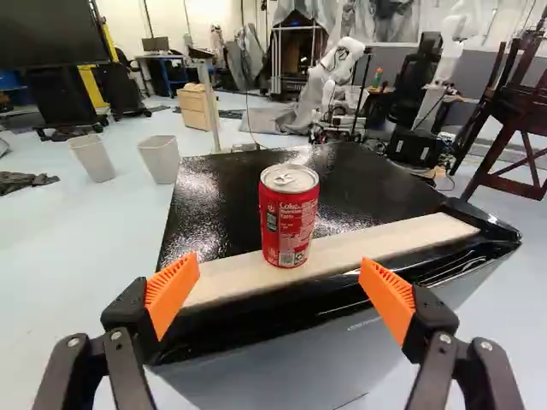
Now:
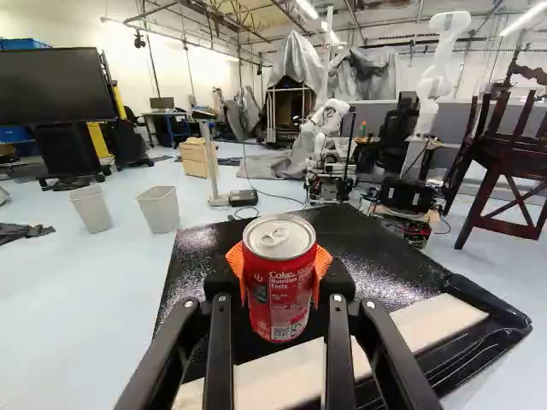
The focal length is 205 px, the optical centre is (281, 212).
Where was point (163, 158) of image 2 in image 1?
[161, 108]
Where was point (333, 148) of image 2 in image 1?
[343, 99]
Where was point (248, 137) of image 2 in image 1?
[250, 87]
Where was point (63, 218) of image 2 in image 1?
[66, 167]
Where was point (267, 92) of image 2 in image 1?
[272, 31]
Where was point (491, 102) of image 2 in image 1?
[519, 52]
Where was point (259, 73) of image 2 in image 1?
[263, 8]
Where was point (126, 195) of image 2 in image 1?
[126, 145]
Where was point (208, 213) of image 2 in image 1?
hidden
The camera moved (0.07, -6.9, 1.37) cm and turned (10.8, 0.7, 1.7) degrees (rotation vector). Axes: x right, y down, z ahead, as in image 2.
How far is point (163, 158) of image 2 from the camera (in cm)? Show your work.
Same point in image 1: (161, 108)
Lens distortion: small
Corrected for the turn = (161, 108) rotated by (-10.8, -0.7, -1.7) degrees = (164, 156)
Shift in y = 156 - 158 = -2 px, too small to triangulate
Depth ≈ 495.4 cm
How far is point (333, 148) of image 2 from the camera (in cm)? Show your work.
Same point in image 1: (343, 99)
Lens distortion: small
Corrected for the turn = (343, 99) rotated by (-10.8, -0.7, -1.7) degrees = (333, 144)
Shift in y = 144 - 148 = -4 px, too small to triangulate
Depth ≈ 255.6 cm
